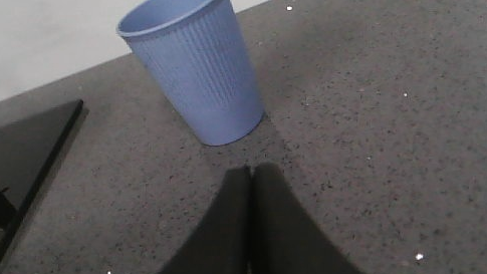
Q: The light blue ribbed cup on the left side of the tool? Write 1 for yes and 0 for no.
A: 1
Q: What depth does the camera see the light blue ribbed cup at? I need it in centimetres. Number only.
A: 30.8
